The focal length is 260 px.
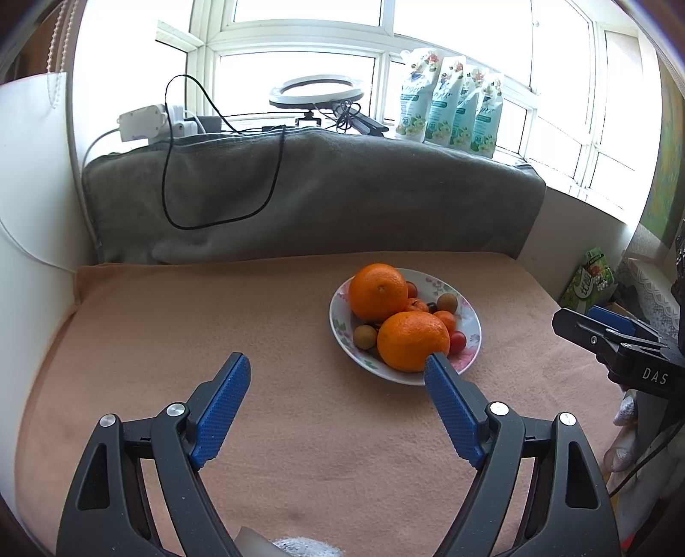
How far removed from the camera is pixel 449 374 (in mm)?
92

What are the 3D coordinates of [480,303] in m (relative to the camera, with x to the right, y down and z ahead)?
(0.215, 0.027, 0.355)

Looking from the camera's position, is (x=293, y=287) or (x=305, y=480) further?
(x=293, y=287)

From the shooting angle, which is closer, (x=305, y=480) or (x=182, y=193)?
(x=305, y=480)

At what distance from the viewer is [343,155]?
305mm

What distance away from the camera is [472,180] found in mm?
355

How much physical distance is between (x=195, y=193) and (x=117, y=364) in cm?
23.8

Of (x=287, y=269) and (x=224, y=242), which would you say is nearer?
(x=224, y=242)

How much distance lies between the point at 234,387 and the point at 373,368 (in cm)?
16.2

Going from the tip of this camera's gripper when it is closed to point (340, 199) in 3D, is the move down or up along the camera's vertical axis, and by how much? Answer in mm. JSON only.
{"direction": "up", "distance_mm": 146}

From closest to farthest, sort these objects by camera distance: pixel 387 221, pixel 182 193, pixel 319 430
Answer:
pixel 319 430
pixel 182 193
pixel 387 221

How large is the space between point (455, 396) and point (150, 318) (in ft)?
1.152

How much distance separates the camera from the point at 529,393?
22.6 cm

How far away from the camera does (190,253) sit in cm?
34.5

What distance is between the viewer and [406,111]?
0.451 m

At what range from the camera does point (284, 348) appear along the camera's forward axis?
0.275m

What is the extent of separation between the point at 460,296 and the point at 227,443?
1.027ft

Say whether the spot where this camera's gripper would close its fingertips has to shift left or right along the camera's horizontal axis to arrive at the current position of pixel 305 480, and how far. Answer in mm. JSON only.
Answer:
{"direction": "left", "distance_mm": 26}

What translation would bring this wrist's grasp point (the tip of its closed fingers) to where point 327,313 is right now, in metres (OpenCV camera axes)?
(-0.012, 0.001, 0.190)

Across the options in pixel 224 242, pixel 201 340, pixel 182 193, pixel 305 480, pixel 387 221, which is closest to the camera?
pixel 305 480

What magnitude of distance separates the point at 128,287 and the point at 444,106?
68.3 centimetres

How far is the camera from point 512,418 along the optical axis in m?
0.063

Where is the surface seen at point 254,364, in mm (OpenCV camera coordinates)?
(-87, 83, 256)

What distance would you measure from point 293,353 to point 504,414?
232mm

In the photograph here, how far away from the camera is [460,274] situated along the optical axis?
0.401m

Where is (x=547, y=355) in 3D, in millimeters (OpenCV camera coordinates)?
(291, 98, 269)

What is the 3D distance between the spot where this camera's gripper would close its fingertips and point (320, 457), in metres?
0.120
